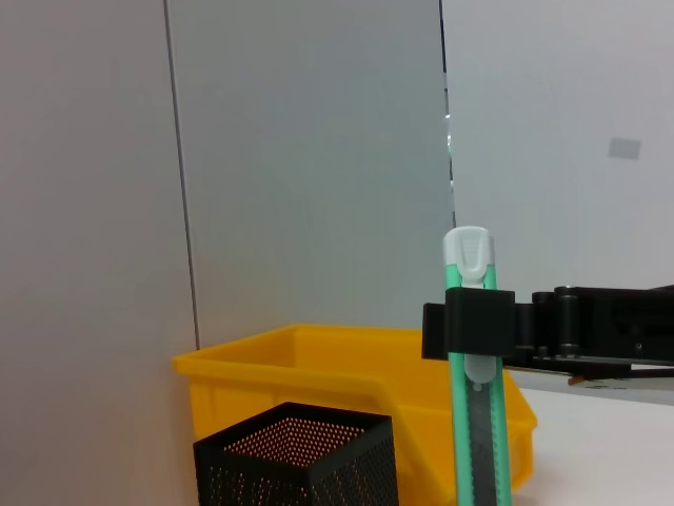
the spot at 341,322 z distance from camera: 62.3 cm
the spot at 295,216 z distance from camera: 57.8 cm
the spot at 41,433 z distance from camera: 40.3 cm
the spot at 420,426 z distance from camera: 48.4 cm
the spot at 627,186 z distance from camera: 67.1 cm
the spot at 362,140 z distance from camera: 65.6 cm
